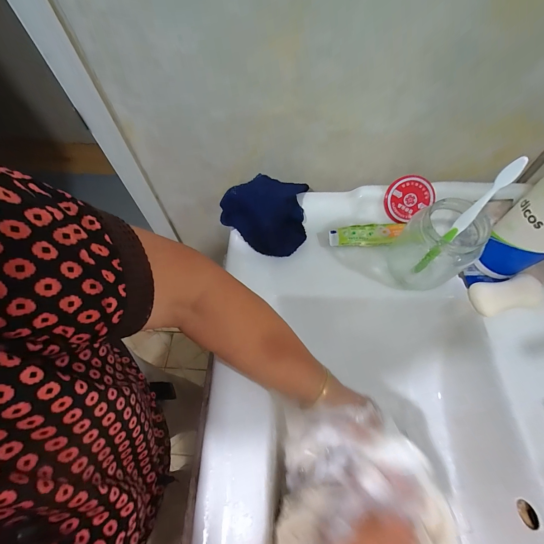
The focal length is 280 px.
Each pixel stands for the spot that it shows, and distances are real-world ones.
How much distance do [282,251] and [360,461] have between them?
267 mm

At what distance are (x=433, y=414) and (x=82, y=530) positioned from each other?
0.443 meters

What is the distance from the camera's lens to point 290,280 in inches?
15.68

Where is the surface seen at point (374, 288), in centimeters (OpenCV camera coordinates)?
(14.6, 2.3, 39.2)

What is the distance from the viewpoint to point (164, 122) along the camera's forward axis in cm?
38.9

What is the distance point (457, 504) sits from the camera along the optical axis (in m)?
0.367

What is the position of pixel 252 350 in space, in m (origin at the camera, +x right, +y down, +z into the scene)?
(-0.018, 0.076, 0.264)

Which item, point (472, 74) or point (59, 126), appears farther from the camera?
point (59, 126)

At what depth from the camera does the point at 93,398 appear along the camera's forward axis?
0.195m

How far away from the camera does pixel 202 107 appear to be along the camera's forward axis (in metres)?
0.370

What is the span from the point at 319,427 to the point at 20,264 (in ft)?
0.993

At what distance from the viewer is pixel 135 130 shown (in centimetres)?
40.5

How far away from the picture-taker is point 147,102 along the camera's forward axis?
1.207 feet

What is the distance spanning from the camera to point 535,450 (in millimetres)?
295

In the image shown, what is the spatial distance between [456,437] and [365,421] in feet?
0.675

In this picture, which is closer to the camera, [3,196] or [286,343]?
[3,196]

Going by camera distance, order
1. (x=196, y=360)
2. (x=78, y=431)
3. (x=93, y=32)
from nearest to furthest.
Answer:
(x=78, y=431) → (x=93, y=32) → (x=196, y=360)

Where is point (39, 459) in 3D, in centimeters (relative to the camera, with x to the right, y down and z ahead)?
(-14.4, 11.6, 17.2)

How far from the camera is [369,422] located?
0.294 m

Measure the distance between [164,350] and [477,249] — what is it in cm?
124.5

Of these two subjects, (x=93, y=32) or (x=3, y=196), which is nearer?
(x=3, y=196)

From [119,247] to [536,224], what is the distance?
0.410 metres

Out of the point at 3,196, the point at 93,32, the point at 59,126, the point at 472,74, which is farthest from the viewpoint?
the point at 59,126
